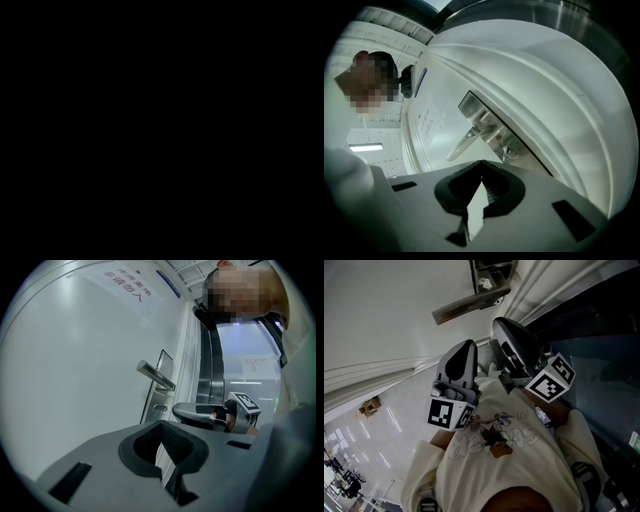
Would you say the key at pixel (507, 150) lies more than 0.3 meters from where the camera is? Return a boolean.
false
Estimate how far from the lens pixel (424, 142) is. [m] Tell me briefly.
Roughly 0.405 meters from the viewpoint.
Along the viewing direction, how far away is pixel (526, 75)? [m] Tell me briefly.
Around 0.104 meters.
At what distance from the camera does pixel (452, 129) appear? [m] Tell me briefly.
Close to 0.265 meters.
For this image, determine the depth of pixel (520, 130). [m] Tell me briefly.
Depth: 0.154 meters.
